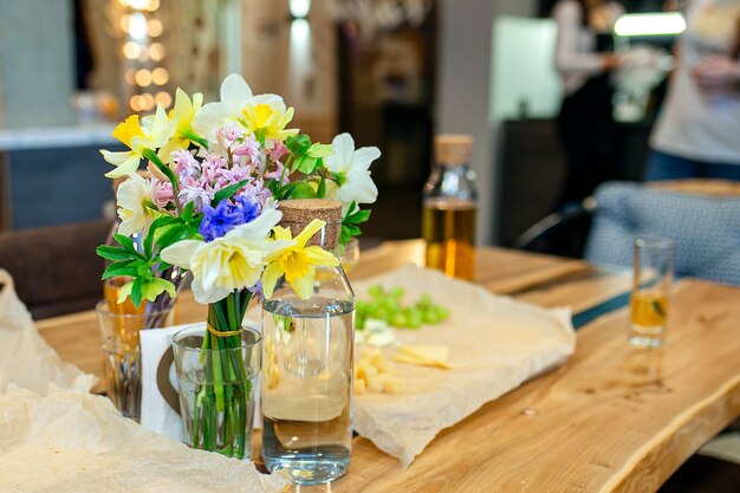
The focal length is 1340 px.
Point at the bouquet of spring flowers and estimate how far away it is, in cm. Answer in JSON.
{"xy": [226, 216], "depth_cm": 102.1}
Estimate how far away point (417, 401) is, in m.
1.269
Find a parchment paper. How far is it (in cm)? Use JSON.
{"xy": [474, 358], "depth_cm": 142.8}
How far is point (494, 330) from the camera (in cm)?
153.8
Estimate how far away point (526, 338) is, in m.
1.500
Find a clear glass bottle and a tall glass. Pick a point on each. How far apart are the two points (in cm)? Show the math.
Clear glass bottle: at (310, 363), depth: about 113.2 cm
Tall glass: at (229, 384), depth: about 112.5 cm
Offset across the image: about 6.9 cm
Depth offset = 113.2 - 112.5 = 0.7 cm
Straight-line distance = sqrt(offset across the image^2 + depth offset^2) = sqrt(6.9^2 + 0.7^2) = 6.9 cm
